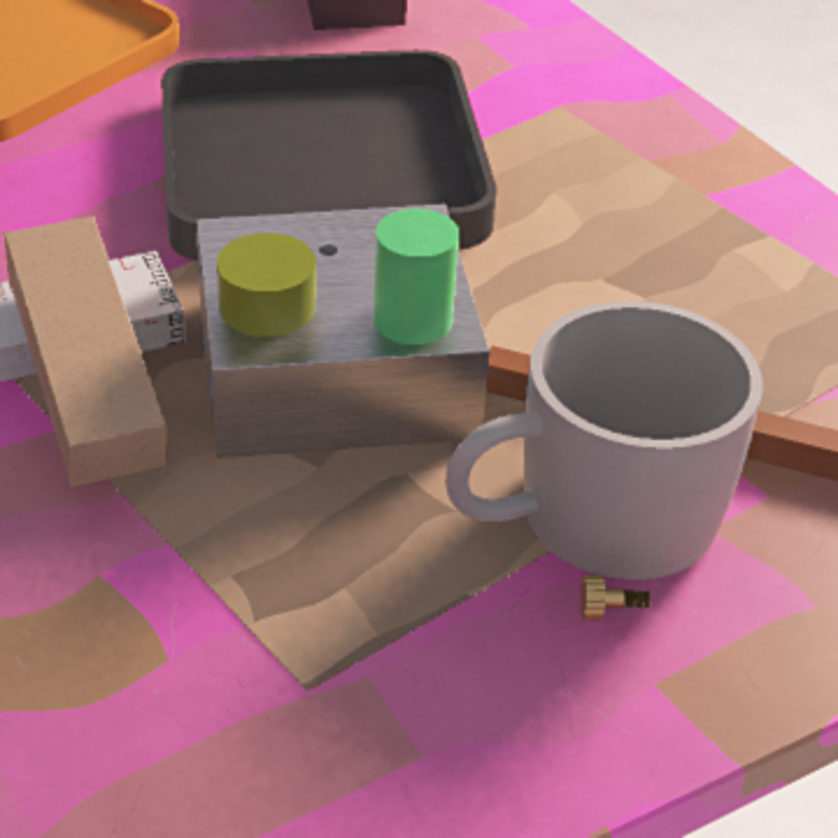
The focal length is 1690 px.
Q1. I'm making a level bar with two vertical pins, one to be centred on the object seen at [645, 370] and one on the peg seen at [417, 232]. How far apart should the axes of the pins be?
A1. 12 cm

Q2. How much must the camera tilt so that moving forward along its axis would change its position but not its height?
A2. 41°

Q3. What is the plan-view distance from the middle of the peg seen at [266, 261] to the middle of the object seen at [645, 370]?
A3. 18 cm

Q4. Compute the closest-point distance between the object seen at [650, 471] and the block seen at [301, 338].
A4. 3 cm

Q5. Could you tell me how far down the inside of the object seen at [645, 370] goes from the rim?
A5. 7 cm

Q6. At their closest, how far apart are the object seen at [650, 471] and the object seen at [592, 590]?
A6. 1 cm

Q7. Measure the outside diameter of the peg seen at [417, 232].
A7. 4 cm

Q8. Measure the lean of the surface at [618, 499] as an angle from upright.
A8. 2°

